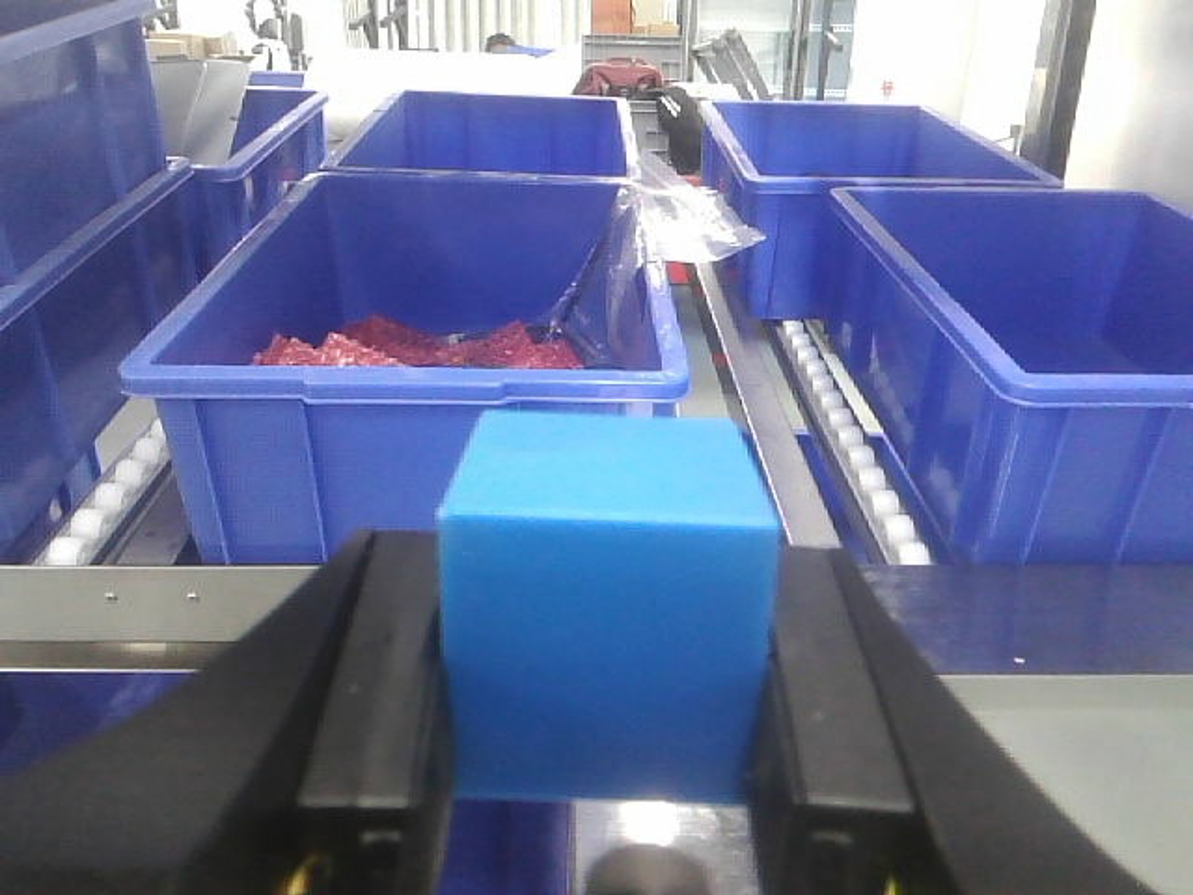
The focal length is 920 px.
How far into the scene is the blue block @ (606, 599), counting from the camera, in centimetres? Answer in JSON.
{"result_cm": 9.2}
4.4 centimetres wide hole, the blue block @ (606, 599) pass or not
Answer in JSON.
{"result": true}
